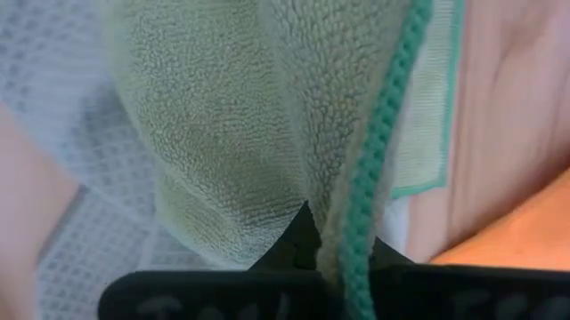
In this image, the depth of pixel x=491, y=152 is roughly 19 cm.
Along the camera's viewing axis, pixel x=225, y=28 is 14 cm out.
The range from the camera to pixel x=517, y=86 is 18 cm.
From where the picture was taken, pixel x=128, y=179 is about 17 cm away.
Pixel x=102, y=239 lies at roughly 18 cm from the camera.
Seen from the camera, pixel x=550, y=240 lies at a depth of 18 cm.
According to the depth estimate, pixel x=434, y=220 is 20 cm from the camera.
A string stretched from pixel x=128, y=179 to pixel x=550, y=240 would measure 27 cm.
